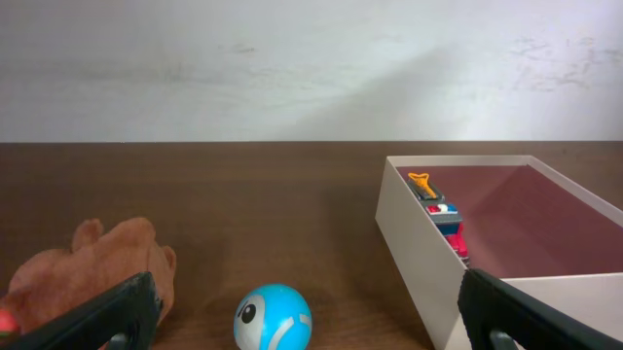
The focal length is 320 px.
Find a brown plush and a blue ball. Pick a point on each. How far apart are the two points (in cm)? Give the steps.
Brown plush: at (65, 276), depth: about 22.2 cm
Blue ball: at (274, 314), depth: about 21.9 cm
Gap across the image: about 15.1 cm
Depth gap = 22.2 - 21.9 = 0.3 cm
Distance = sqrt(gap across the image^2 + depth gap^2) = sqrt(15.1^2 + 0.3^2) = 15.1 cm
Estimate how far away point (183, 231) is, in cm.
37.5
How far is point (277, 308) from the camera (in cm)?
22.2
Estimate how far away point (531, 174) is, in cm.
38.8
